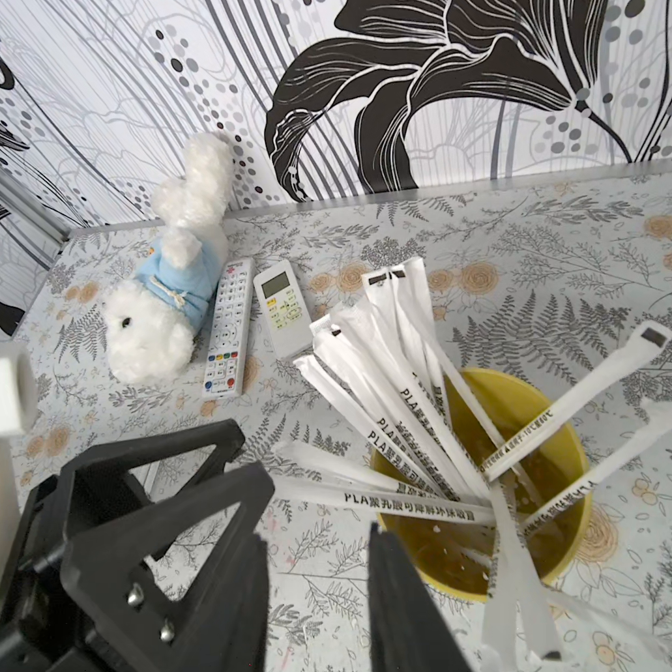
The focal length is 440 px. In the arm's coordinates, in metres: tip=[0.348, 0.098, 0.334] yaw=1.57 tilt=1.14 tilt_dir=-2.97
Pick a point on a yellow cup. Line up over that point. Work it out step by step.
Yellow cup: pixel (513, 402)
Spot straight below the gripper: (468, 631)
Gap right in the image ≈ 0.060 m
Gap up in the image ≈ 0.100 m
Image right, in the arm's axes = (cos(yaw), sin(yaw)) = (cos(1.57), sin(1.57)) = (0.001, 1.000)
Image up, in the arm's axes = (-sin(yaw), cos(yaw)) = (-1.000, 0.001)
Move = gap right × image right + gap up × image up = 0.060 × (0.001, 1.000) + 0.100 × (-1.000, 0.001) = (-0.100, 0.060) m
New position = tip + move = (0.348, 0.098) + (-0.100, 0.060) = (0.248, 0.158) m
Distance to move = √((-0.100)² + 0.060²) = 0.117 m
Lined up before moving (within 0.02 m)? 0.117 ≥ 0.02, so no
